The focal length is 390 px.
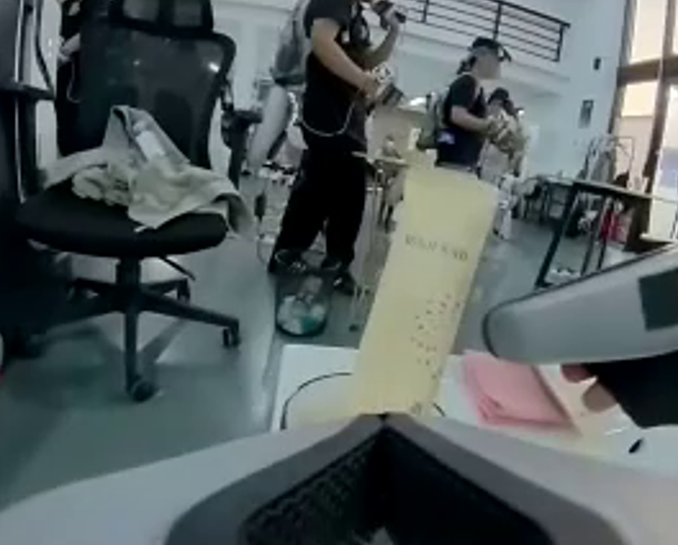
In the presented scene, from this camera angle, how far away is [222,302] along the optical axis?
1.567 meters

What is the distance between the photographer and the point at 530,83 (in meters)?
5.190

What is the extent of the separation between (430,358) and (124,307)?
1.112 metres

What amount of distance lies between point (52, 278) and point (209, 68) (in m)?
0.863

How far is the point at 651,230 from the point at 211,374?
5.225m

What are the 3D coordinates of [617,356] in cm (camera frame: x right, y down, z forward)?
(10.1, 3.3, 12.1)

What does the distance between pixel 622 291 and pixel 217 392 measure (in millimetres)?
1073

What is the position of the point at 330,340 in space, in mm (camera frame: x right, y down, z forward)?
(-34, 246, 1407)

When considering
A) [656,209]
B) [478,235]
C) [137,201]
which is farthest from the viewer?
[656,209]

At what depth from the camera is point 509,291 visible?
2312 mm

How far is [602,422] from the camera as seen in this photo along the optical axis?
1.041ft

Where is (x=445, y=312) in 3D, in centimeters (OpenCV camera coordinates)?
(5.1, 2.0, 18.5)

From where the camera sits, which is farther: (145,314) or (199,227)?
(145,314)

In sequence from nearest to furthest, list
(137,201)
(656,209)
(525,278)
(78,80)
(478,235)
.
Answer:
(478,235) → (137,201) → (78,80) → (525,278) → (656,209)

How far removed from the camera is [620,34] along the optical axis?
4.181 m

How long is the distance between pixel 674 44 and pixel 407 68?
12.710ft

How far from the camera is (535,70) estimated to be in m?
5.065

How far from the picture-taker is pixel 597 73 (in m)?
4.592

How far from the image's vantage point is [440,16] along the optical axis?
5.058m

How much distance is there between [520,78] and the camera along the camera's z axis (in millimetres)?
5159

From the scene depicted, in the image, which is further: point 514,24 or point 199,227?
point 514,24

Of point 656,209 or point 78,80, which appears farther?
point 656,209

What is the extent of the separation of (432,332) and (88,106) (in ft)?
4.306
